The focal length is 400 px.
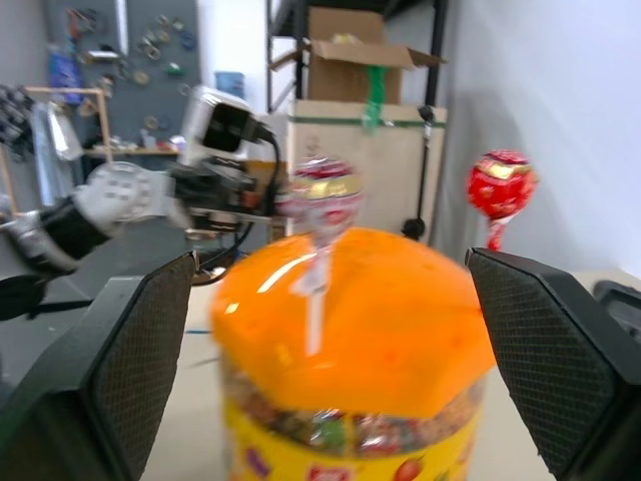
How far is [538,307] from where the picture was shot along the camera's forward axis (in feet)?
0.241

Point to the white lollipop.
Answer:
[324,191]

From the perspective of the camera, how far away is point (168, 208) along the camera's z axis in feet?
1.180

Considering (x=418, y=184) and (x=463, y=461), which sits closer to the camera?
(x=463, y=461)

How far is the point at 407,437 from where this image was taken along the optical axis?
176 millimetres

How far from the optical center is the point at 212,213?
0.356 metres

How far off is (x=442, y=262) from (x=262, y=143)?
219 mm

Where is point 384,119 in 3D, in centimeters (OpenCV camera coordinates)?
(16.7, -29.2, 95.7)

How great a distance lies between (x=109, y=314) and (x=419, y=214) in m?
1.010

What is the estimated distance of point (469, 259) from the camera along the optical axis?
0.346 ft

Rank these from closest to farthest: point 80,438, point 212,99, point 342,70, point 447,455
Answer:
point 80,438, point 447,455, point 212,99, point 342,70

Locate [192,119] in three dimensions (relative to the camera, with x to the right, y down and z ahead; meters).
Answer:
(-0.102, -0.101, 0.329)

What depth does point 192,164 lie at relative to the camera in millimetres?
344

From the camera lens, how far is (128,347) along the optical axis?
0.212ft

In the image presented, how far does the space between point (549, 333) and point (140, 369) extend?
72mm

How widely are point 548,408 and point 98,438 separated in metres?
0.075

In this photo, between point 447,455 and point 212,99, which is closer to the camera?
point 447,455

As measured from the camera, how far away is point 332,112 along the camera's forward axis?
956mm
